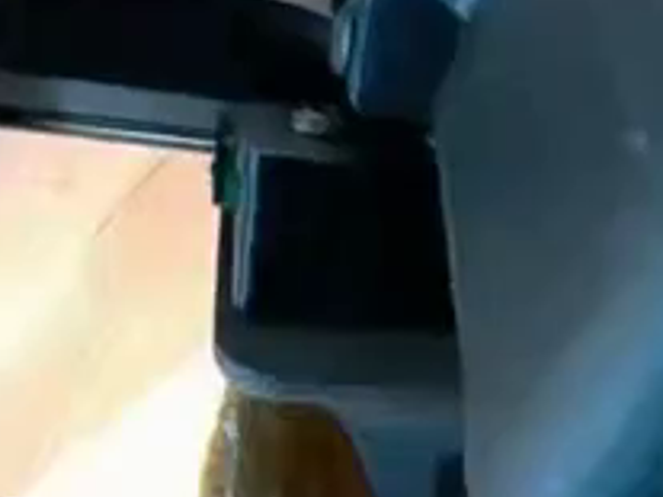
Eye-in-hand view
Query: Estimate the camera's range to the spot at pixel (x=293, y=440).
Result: The camera is 203 mm from the spot at pixel (x=293, y=440).
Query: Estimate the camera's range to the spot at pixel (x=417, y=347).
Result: The camera is 119 mm from the spot at pixel (x=417, y=347).
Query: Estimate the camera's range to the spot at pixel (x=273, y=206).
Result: The camera is 114 mm from the spot at pixel (x=273, y=206).
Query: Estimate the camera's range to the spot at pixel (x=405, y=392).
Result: The camera is 116 mm from the spot at pixel (x=405, y=392).
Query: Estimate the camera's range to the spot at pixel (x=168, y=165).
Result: The camera is 299 mm from the spot at pixel (x=168, y=165).
